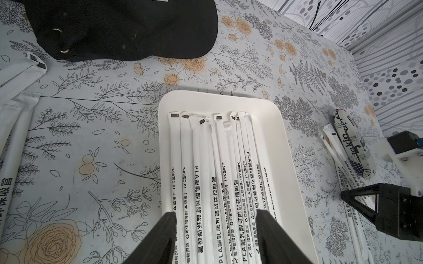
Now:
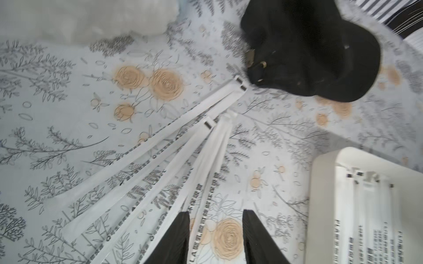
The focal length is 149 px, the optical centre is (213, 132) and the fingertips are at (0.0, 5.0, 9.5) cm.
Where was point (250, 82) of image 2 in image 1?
[54, 57]
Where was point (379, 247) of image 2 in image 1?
[245, 175]
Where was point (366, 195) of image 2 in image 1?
[227, 134]
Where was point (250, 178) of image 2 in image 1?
[78, 166]
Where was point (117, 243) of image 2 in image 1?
out of view
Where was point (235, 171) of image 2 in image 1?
[51, 166]
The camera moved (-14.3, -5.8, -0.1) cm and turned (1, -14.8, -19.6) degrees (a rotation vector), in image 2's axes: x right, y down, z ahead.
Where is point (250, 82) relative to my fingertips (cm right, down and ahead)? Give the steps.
In image 1: (54, 57)
Lens distortion: small
With the camera's turn undone = (54, 57) rotated by (-1, 14.8, 19.6) degrees = (145, 39)
Shift in x = 145 − 250 = -105 px
Pixels from centre = 145 − 213 = -68 px
Depth = (focal length × move right − pixels from centre × move ahead) ÷ shift = (149 × (-14.3) − (-68) × (-0.1)) ÷ (-105) = (-2130.7 − 6.8) ÷ (-105) = -2137.5 ÷ (-105) = 20.4 cm
Right of the camera ≈ 5.1 cm
Down from the camera ≈ -6.4 cm
Offset = (right, down, depth) − fingertips = (5.1, -6.4, 20.4) − (0.0, 5.0, 9.5) = (5.1, -11.4, 10.9) cm
Between the fingers? no
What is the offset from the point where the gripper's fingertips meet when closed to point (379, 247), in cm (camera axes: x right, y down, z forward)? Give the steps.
In image 1: (245, 175)
Lens distortion: small
With the camera's turn undone = (245, 175) rotated by (-1, 14.8, 19.6) degrees = (269, 197)
Shift in x = 269 − 379 = -110 px
Pixels from centre = 269 − 213 = 56 px
Depth = (focal length × move right − pixels from centre × move ahead) ÷ shift = (149 × (-14.3) − 56 × (-0.1)) ÷ (-110) = (-2130.7 − (-5.6)) ÷ (-110) = -2125.1 ÷ (-110) = 19.3 cm
Right of the camera ≈ 21.7 cm
Down from the camera ≈ 14.1 cm
Offset = (right, down, depth) − fingertips = (21.7, 14.1, 19.3) − (0.0, 5.0, 9.5) = (21.7, 9.1, 9.8) cm
Between the fingers? no
